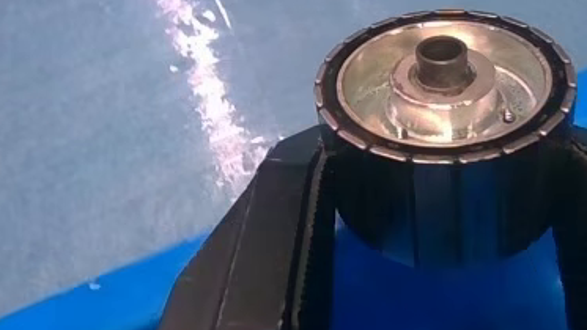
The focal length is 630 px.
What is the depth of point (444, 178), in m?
0.078
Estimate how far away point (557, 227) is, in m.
0.092
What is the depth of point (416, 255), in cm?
8.7
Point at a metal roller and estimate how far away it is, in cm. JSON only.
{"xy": [444, 106], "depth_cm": 8.3}
